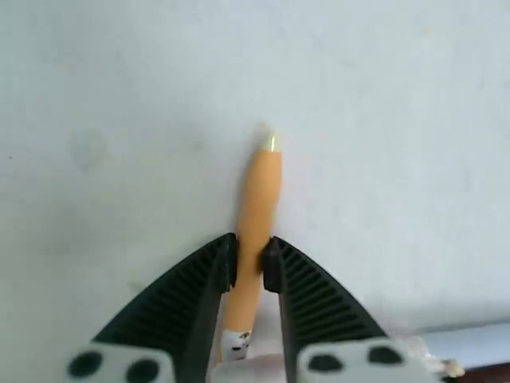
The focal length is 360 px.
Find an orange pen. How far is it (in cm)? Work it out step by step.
Pixel: (259, 199)
Opposite edges: (231, 358), (271, 133)
Size in pixels = √((271 - 231)² + (358 - 133)²) = 229 px
Actual size ≈ 8.4 cm
Depth = focal length × actual size / size in pixels = 360 × 8.4 / 229 = 13.2 cm
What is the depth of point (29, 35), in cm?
11.7
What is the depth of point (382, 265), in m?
0.13
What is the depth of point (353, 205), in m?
0.13
